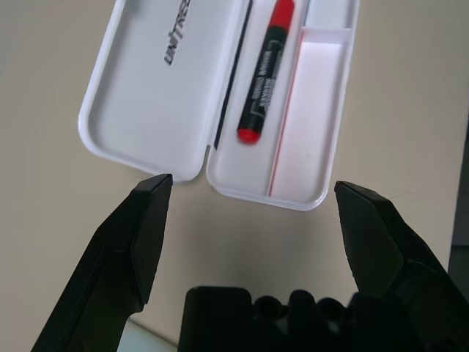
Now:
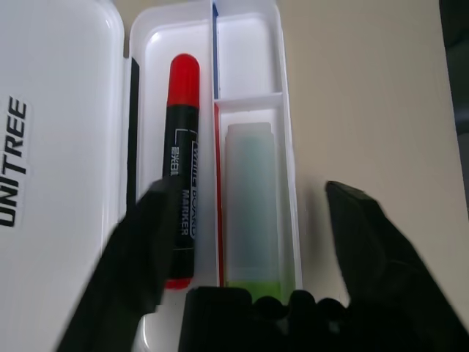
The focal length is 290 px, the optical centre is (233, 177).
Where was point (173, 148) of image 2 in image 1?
[266, 52]
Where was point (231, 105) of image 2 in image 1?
[311, 35]
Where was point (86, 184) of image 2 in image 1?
[207, 61]
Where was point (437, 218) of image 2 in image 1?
[437, 131]
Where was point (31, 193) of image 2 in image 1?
[182, 51]
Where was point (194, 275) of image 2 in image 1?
[260, 135]
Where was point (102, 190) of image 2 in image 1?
[214, 69]
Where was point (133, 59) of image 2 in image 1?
out of view
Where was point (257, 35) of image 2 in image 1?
out of view
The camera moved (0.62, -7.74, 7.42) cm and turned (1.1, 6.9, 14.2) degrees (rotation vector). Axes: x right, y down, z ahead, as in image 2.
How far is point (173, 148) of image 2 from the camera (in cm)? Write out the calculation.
Match in image 1: (266, 52)
Lens distortion: small
Corrected for the turn = (266, 52) rotated by (-1.1, -6.9, -14.2) degrees = (200, 59)
Shift in y = 59 - 148 = -89 px
Pixels from centre = 59 - 177 = -118 px
Depth = (focal length * move down - pixels from centre * move ahead) / shift = (290 * (-7.74) - (-118) * 7.42) / (-89) = (-2244.6 - (-875.56)) / (-89) = -1369.04 / (-89) = 15.4 cm
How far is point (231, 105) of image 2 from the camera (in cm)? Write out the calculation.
Match in image 1: (311, 35)
Lens distortion: small
Corrected for the turn = (311, 35) rotated by (-1.1, -6.9, -14.2) degrees = (239, 34)
Shift in y = 34 - 105 = -71 px
Pixels from centre = 34 - 177 = -143 px
Depth = (focal length * move down - pixels from centre * move ahead) / shift = (290 * (-7.74) - (-143) * 7.42) / (-71) = (-2244.6 - (-1061.06)) / (-71) = -1183.54 / (-71) = 16.7 cm
